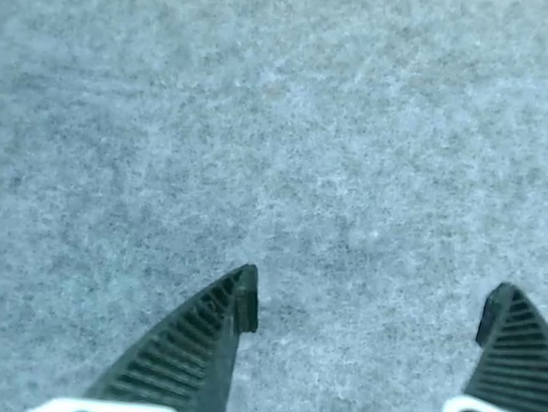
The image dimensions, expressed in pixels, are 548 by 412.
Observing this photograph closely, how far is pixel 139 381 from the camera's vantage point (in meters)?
0.084

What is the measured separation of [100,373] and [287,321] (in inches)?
2.75

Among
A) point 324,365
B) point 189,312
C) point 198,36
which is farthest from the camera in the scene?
point 198,36

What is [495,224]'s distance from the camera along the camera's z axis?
148 mm

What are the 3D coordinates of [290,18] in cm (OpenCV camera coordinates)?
(0.6, -7.4, 16.5)

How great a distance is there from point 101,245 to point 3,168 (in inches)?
1.98

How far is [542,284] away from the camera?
145 mm

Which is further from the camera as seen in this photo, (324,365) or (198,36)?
(198,36)

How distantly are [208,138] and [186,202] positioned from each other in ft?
0.086

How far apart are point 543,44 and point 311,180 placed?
0.104 m

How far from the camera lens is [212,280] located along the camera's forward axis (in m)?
0.154

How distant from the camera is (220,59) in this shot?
0.165 meters

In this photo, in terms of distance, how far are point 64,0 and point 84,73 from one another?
0.034 metres

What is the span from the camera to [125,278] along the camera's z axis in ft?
0.514

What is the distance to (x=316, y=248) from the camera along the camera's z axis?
15.2 cm

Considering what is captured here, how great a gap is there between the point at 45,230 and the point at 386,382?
0.450 ft

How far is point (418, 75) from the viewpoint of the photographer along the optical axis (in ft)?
0.518

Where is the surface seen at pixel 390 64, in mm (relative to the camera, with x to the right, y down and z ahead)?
(45, -55, 159)

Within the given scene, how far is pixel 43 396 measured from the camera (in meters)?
0.153

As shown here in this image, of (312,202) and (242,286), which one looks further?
(312,202)

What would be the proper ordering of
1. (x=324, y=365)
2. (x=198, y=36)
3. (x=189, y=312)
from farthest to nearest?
(x=198, y=36)
(x=324, y=365)
(x=189, y=312)

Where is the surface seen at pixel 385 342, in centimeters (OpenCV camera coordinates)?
(3.9, 4.8, 14.7)
